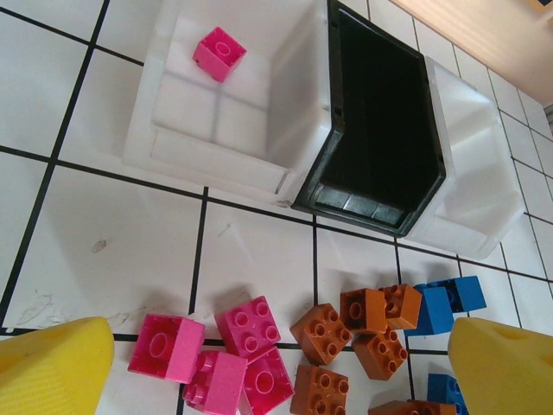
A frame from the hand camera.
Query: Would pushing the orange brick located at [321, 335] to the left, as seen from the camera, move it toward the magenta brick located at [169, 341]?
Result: yes
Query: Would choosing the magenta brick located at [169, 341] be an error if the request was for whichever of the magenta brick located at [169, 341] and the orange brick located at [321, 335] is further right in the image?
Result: yes
